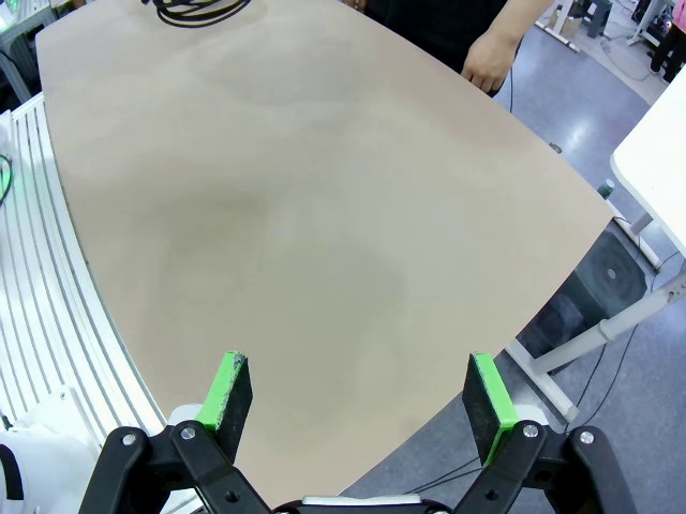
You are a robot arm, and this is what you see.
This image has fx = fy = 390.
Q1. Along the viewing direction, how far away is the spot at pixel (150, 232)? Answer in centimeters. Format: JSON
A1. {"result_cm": 40.1}

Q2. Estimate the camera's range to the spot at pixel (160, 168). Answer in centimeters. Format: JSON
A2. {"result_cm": 44.3}

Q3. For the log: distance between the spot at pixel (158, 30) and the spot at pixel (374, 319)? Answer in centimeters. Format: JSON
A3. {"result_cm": 69.3}

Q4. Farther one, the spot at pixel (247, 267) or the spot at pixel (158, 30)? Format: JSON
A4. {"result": "spot at pixel (158, 30)"}

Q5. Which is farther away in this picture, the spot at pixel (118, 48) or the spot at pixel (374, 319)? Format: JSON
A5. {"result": "spot at pixel (118, 48)"}

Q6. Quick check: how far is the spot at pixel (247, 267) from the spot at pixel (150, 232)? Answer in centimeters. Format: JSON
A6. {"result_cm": 12.6}

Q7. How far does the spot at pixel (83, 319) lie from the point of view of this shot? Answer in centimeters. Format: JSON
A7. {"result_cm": 49.3}

